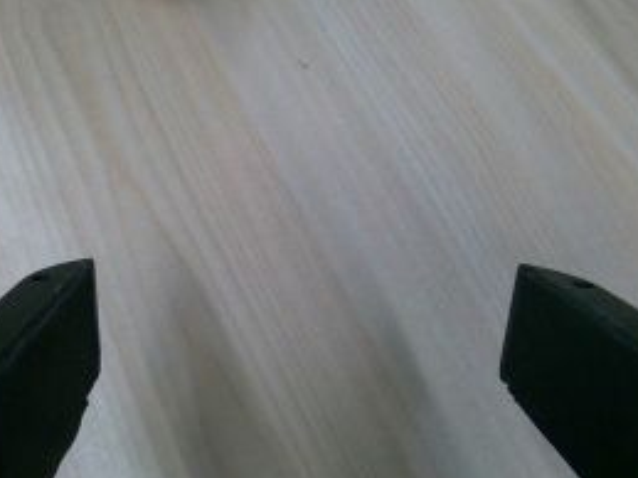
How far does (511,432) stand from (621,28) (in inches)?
4.63

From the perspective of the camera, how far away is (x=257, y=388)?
0.415 feet

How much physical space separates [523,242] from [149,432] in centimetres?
10.4

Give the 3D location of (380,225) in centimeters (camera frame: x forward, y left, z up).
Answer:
(14.1, -1.5, 0.3)

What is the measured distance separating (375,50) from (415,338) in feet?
0.26

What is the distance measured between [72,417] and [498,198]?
11.5cm

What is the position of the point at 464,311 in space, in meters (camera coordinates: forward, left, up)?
(0.138, -0.035, -0.018)

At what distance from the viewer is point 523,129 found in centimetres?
15.3

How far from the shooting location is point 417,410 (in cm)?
13.0

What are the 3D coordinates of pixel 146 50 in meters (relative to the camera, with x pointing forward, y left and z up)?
(0.147, 0.049, 0.053)

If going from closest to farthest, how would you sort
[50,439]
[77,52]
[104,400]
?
1. [50,439]
2. [104,400]
3. [77,52]

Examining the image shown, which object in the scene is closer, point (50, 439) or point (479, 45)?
point (50, 439)

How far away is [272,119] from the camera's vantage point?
14.6cm

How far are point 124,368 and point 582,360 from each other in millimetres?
95

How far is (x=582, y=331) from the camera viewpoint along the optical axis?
82 mm

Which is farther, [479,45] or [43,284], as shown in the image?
[479,45]

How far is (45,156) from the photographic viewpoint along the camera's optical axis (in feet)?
0.45

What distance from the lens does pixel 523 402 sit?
0.10 m

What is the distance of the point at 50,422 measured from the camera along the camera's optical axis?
2.80 inches

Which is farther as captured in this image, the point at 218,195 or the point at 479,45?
the point at 479,45

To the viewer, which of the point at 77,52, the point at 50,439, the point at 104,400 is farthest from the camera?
the point at 77,52

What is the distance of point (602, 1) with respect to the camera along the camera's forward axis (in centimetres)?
16.7
